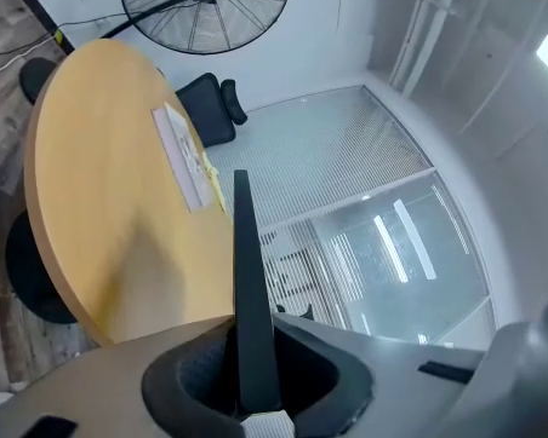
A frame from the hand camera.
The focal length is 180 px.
distance camera pixel (410, 195)
Tell me briefly.
Maybe 1.18m.
For pixel (359, 125) and pixel (292, 240), whose distance to the camera is larger? Tell me briefly.
Probably pixel (359, 125).
Pixel (332, 97) vs pixel (386, 180), which is nearer the lens? Answer in a sentence.
I'd say pixel (386, 180).
How far away does pixel (313, 191) sit from the point where this was shot? Tell me briefly.
Roughly 1.19m from the viewpoint.
depth of pixel (376, 154)
Tell me briefly.
1.28m, roughly.
Estimate the real-world distance between pixel (332, 97) and pixel (292, 240). Tell me briefly.
1.39m
